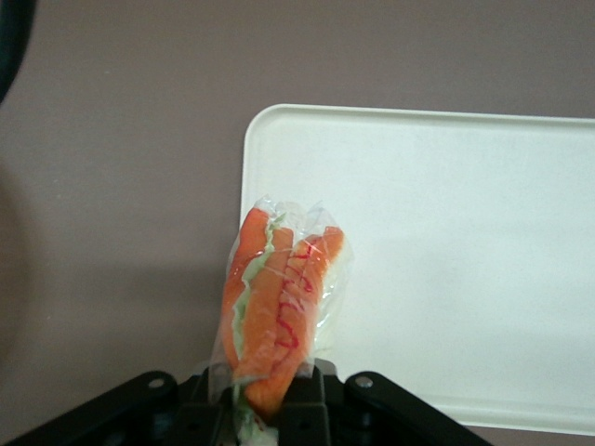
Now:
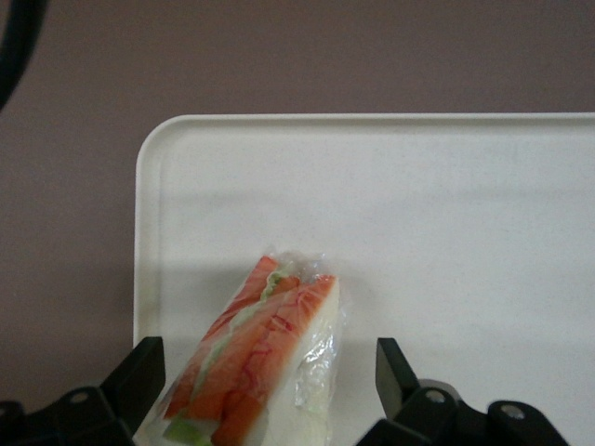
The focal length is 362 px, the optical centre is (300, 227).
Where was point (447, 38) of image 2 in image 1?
[472, 59]
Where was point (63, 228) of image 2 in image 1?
[180, 183]
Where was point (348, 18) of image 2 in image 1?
[401, 39]
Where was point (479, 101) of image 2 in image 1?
[491, 106]
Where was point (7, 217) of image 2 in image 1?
[136, 174]
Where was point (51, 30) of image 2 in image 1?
[176, 33]
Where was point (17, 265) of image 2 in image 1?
[143, 210]
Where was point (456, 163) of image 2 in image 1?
[473, 148]
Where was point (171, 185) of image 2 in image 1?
[266, 155]
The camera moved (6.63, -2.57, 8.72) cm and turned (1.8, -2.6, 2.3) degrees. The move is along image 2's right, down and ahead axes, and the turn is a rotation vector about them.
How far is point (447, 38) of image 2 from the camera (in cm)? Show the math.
Match in image 1: (472, 59)
Lens distortion: small
Corrected for the turn = (472, 59) rotated by (-1.8, 2.6, -2.3) degrees = (483, 62)
Shift in x = 483 − 447 = 36 px
Pixels from centre = 483 − 300 = 183 px
Depth = (focal length × move right − pixels from centre × move ahead) / shift = (362 × 6.63 − 183 × 8.72) / 36 = (2400.06 − 1595.76) / 36 = 804.3 / 36 = 22.3 cm
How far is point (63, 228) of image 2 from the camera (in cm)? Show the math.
Match in image 1: (180, 183)
Lens distortion: small
Corrected for the turn = (180, 183) rotated by (-1.8, 2.6, -2.3) degrees = (197, 199)
Shift in x = 197 − 63 = 134 px
Pixels from centre = 197 − 300 = -103 px
Depth = (focal length × move right − pixels from centre × move ahead) / shift = (362 × 6.63 − (-103) × 8.72) / 134 = (2400.06 − (-898.16)) / 134 = 3298.22 / 134 = 24.6 cm
